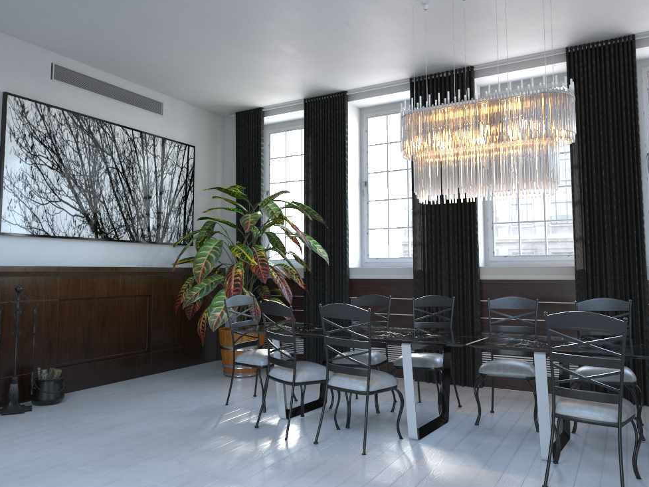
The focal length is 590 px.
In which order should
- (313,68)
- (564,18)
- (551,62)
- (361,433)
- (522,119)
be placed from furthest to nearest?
(313,68), (551,62), (564,18), (361,433), (522,119)

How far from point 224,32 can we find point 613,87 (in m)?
3.59

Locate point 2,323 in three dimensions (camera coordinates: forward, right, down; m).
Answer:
(5.18, -2.81, 0.70)

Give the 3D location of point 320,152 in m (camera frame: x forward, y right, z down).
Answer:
(7.10, -0.05, -1.10)

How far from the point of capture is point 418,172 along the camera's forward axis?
4.43 m

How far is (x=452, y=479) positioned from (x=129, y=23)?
172 inches

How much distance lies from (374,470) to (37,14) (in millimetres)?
4419

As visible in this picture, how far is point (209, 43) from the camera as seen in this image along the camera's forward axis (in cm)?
548

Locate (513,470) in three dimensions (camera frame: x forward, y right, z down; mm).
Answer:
(3508, 1107, 1331)

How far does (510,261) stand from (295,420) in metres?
2.94

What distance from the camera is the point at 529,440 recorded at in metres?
4.13

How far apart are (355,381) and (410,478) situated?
2.49ft

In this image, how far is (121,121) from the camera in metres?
6.46

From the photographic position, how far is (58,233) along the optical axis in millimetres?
5692

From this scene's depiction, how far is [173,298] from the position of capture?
711 cm

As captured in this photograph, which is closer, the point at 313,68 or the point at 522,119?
the point at 522,119

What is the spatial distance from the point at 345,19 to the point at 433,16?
0.75m

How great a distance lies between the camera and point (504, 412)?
4.94 m

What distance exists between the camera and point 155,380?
21.1 ft

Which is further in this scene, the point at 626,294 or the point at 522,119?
the point at 626,294

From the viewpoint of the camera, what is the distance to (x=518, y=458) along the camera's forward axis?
3741 millimetres

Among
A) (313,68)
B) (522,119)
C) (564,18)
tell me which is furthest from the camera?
(313,68)

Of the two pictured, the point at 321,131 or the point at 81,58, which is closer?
the point at 81,58
